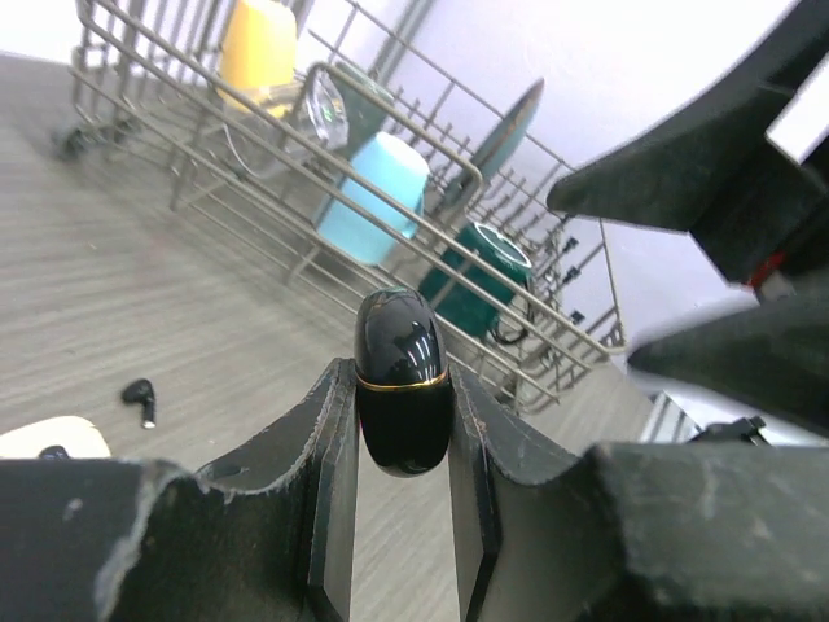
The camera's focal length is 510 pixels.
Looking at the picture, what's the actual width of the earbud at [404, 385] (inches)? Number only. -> 0.9
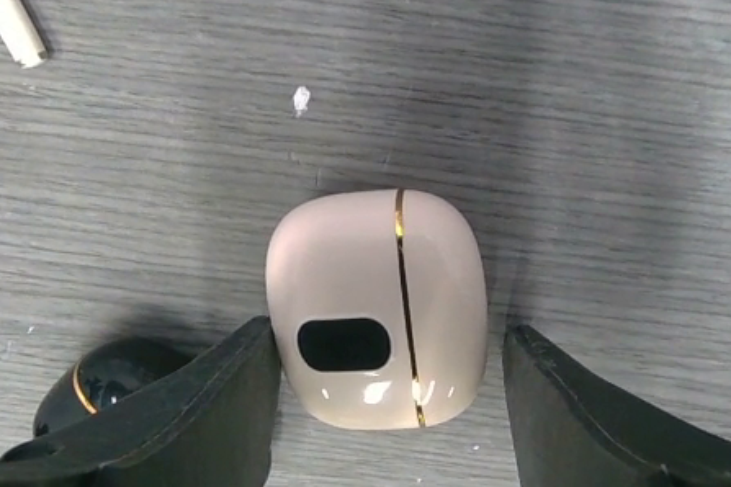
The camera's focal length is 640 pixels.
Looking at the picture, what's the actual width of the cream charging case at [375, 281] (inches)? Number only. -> 1.7
